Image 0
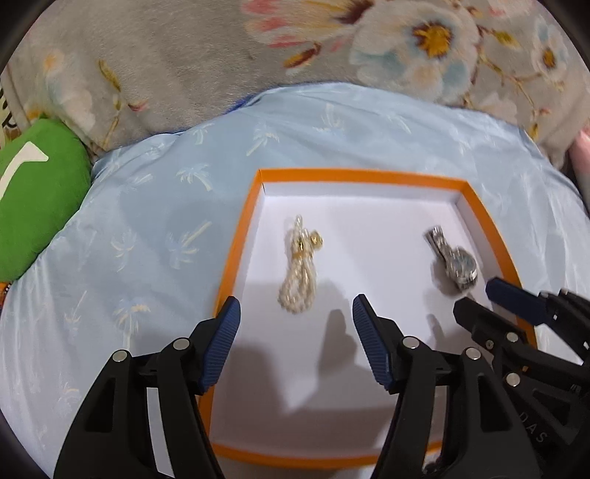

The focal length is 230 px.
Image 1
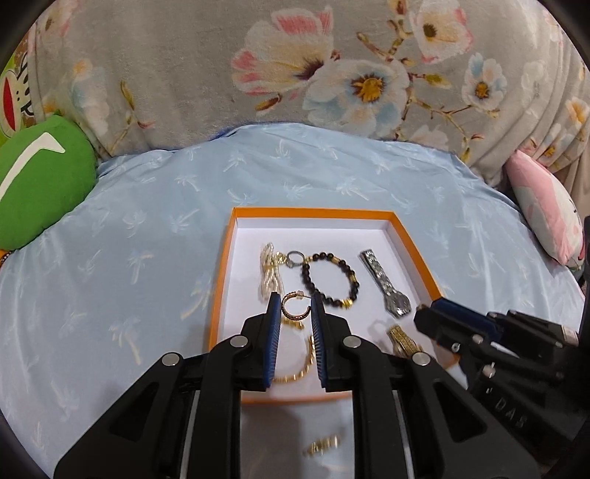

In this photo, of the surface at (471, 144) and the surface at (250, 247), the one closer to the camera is the surface at (250, 247).
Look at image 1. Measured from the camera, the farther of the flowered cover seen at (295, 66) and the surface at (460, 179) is the surface at (460, 179).
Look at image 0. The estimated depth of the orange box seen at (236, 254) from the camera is 15.0 centimetres.
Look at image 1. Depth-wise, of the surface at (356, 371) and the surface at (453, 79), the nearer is the surface at (356, 371).
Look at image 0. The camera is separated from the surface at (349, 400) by 10.1 centimetres.
